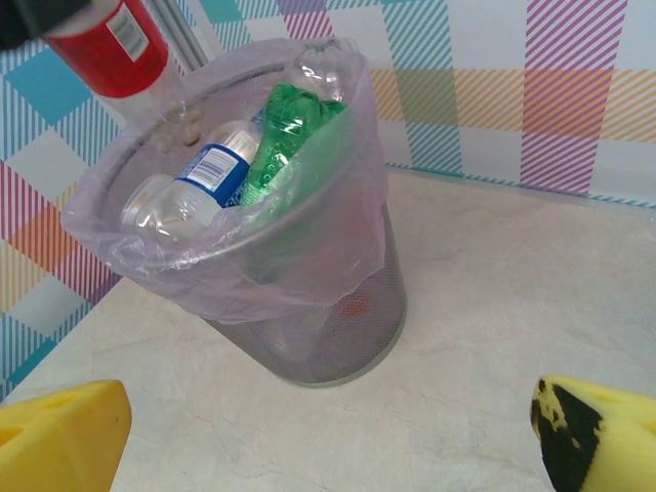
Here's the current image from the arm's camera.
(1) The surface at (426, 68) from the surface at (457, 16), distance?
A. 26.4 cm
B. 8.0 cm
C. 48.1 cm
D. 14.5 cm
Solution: B
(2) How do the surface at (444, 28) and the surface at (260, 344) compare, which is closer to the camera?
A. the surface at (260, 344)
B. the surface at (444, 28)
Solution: A
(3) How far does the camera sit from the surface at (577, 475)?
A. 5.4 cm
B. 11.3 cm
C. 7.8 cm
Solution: C
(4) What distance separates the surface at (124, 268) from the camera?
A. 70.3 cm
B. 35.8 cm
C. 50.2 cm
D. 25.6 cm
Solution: D
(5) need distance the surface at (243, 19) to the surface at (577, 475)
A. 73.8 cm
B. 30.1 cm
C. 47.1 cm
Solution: A
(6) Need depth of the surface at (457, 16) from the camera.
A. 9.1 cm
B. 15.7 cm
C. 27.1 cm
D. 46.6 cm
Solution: D
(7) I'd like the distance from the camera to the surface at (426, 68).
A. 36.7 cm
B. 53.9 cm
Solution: B
